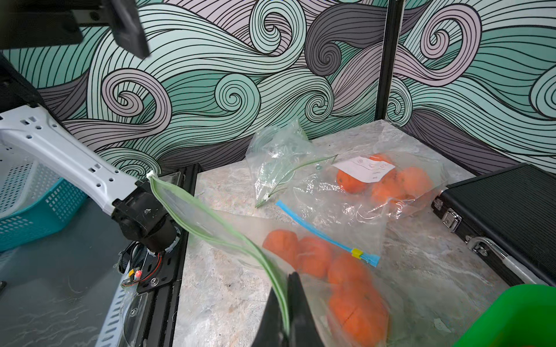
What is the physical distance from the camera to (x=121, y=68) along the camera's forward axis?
0.518 meters

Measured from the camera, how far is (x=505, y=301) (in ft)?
0.741

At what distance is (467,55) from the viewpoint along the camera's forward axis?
0.469m

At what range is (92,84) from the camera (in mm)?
518

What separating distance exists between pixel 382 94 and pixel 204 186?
2.355 feet

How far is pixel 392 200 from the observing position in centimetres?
40.3

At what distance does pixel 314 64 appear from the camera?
0.652 meters

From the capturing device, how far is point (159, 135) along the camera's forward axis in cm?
63.6

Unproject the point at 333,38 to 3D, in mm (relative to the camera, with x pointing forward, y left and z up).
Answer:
(625, -160, 398)

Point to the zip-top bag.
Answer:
(229, 222)

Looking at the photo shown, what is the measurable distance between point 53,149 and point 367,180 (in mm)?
542

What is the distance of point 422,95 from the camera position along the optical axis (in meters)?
0.612

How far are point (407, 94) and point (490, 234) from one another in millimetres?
497

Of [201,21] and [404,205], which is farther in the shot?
[201,21]

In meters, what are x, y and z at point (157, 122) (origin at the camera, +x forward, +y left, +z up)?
(0.615, 0.396, 0.144)

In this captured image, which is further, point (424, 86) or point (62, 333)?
point (424, 86)

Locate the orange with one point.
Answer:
[314, 255]

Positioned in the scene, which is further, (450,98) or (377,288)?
(450,98)

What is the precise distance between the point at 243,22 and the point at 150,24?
0.233 m
